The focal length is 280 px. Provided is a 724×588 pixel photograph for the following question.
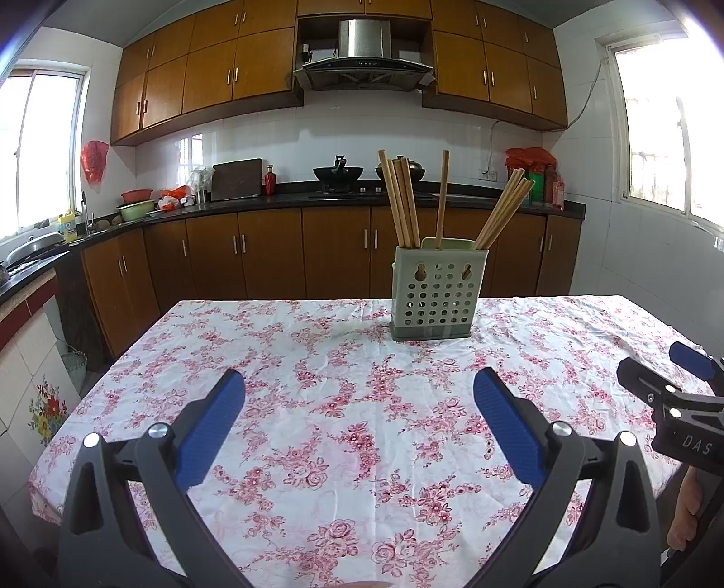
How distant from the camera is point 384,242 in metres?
1.570

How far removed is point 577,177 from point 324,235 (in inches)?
76.19

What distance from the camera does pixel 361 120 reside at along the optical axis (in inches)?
70.39

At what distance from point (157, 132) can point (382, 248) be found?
2.091 m

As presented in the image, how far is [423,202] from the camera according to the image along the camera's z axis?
149.0 cm

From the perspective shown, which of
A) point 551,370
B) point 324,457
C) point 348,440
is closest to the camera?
point 324,457

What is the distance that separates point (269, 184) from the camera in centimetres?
186.8

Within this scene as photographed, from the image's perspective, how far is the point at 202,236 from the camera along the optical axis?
1.503 m

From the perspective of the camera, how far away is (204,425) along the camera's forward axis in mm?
72

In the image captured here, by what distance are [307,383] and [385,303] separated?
25.8 centimetres

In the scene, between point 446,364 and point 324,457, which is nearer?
point 324,457

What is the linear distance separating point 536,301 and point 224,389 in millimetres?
654

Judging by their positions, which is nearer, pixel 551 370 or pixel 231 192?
pixel 551 370

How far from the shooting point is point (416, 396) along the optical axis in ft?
1.008

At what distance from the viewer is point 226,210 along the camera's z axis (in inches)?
57.32

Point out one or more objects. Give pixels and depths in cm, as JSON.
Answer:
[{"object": "pale green perforated utensil holder", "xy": [434, 294], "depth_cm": 39.6}]

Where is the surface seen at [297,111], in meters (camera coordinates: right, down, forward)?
(-0.480, -1.397, 1.736)

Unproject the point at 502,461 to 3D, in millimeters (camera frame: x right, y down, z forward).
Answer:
(137, 161, 208)
